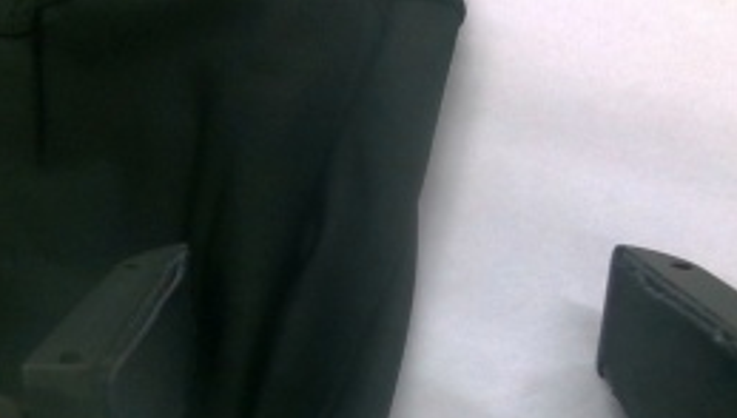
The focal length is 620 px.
1. Let me know the depth of pixel (169, 291).
1. 16.4 cm 2. 4.4 cm 3. 8.5 cm 4. 31.4 cm
3
2. Let me know the depth of pixel (351, 177).
1. 11.7 cm 2. 20.5 cm
1
3. Let me know the depth of pixel (175, 280).
1. 5.9 cm 2. 8.9 cm 3. 3.9 cm 4. 2.6 cm
2
4. Let me know the depth of pixel (285, 140).
1. 12.4 cm 2. 18.3 cm
1
5. Let me know the depth of pixel (570, 95).
1. 20.8 cm 2. 31.1 cm 3. 9.4 cm 4. 14.0 cm
4
6. Let me know the depth of pixel (496, 410).
1. 19.2 cm 2. 11.2 cm
2
